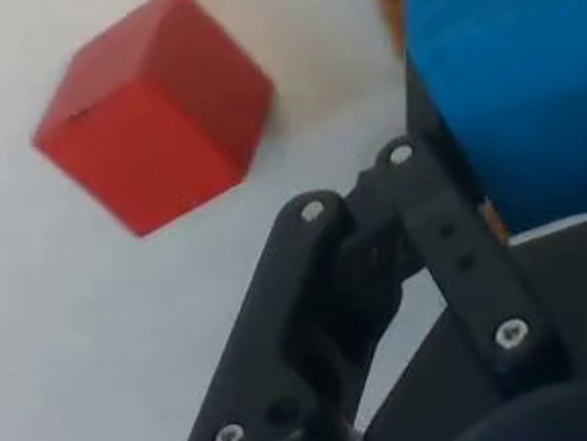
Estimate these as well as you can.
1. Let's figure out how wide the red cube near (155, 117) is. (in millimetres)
roughly 67 mm
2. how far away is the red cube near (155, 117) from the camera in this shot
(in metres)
roughly 0.371 m
